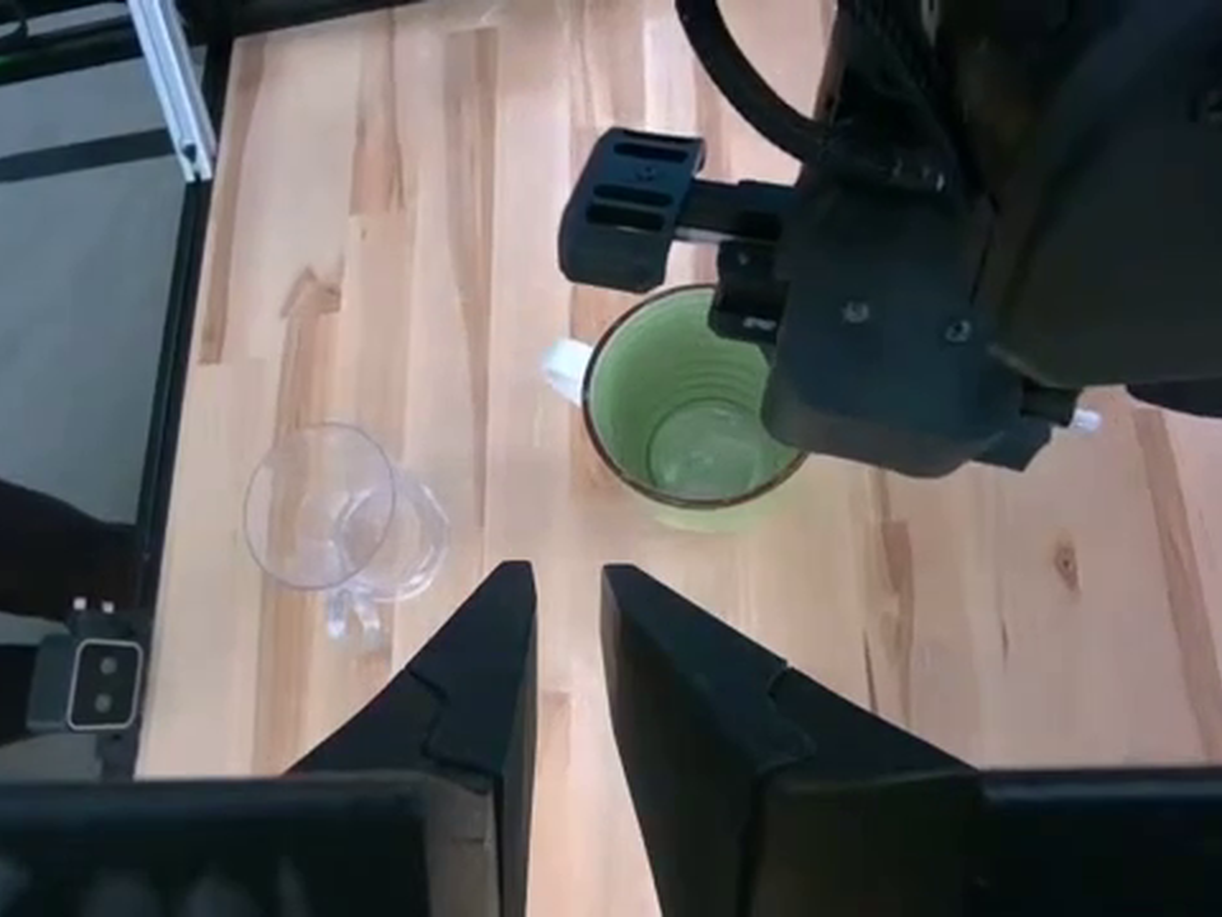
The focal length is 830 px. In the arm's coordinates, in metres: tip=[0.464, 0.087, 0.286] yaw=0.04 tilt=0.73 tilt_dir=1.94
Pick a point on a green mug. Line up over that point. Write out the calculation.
Green mug: pixel (668, 383)
Where the gripper would land: (709, 695)
Offset right in the image ≈ -0.004 m
Offset up in the image ≈ 0.125 m
Image right, in the arm's axes = (cos(yaw), sin(yaw)) = (cos(0.04), sin(0.04)) = (0.999, 0.040)
Image up, in the arm's axes = (-sin(yaw), cos(yaw)) = (-0.040, 0.999)
Move = offset right · image right + offset up · image up = -0.004 · (0.999, 0.040) + 0.125 · (-0.040, 0.999) = (-0.009, 0.125) m
New position = tip + move = (0.464, 0.087) + (-0.009, 0.125) = (0.455, 0.212) m
Distance to move = √((-0.009)² + 0.125²) = 0.125 m
Lined up before the move (within 0.02 m)? 0.125 ≥ 0.02, so no
